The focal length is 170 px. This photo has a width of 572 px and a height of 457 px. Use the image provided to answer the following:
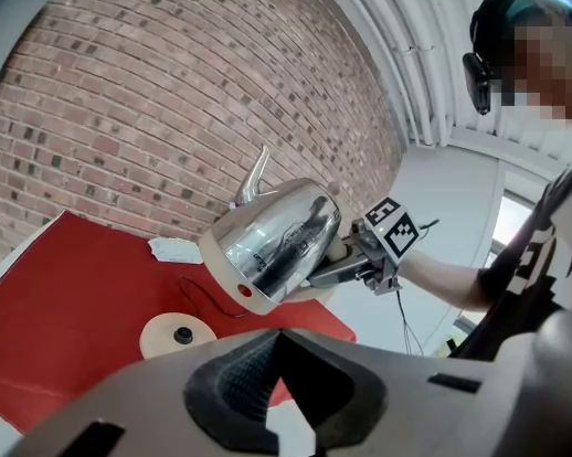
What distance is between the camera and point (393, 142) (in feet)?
4.831

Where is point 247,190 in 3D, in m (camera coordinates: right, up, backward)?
(-0.053, 0.054, -0.230)

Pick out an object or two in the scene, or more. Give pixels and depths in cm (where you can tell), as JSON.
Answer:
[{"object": "chrome kettle", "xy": [278, 242], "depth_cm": 19.1}, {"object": "red table", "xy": [44, 325]}]

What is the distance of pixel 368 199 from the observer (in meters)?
1.479

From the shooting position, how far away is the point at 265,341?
8.4 centimetres

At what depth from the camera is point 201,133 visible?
0.564 meters

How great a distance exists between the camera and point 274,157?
79.4 centimetres

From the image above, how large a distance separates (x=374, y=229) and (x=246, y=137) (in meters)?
0.671

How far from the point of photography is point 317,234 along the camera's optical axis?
213 millimetres

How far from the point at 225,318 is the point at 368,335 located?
1.553 meters

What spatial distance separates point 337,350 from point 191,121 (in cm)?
75.8

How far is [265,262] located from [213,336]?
0.901 feet

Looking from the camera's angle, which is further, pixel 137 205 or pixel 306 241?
pixel 137 205

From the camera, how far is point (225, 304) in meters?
0.466

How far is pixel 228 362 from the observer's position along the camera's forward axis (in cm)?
5.7

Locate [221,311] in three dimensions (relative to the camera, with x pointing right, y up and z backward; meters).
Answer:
(-0.184, -0.238, -0.420)

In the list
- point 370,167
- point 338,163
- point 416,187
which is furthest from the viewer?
point 416,187

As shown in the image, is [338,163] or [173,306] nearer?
[173,306]
